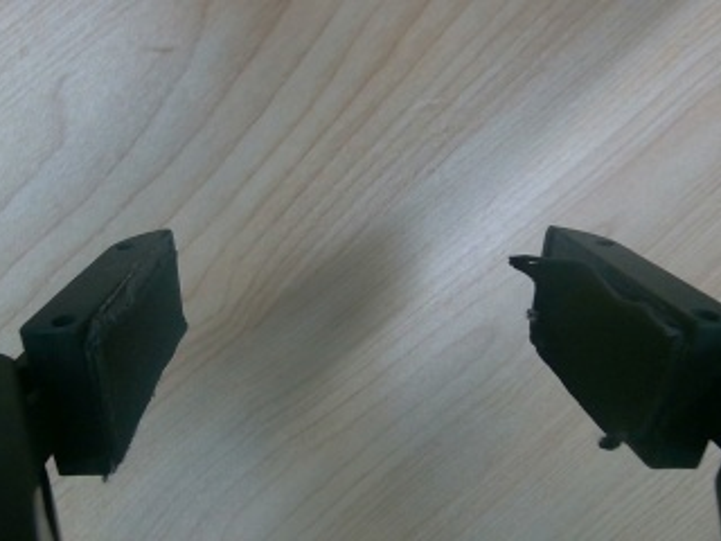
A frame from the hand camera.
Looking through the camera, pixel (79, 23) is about 0.12 m away.
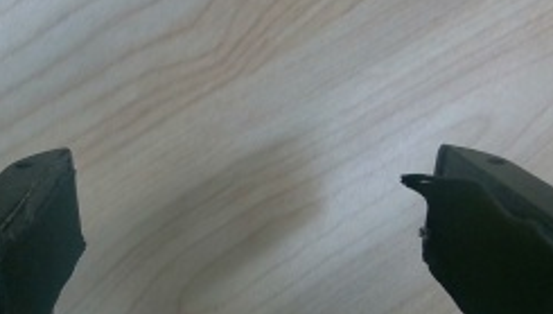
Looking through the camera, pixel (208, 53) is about 0.13 m away.
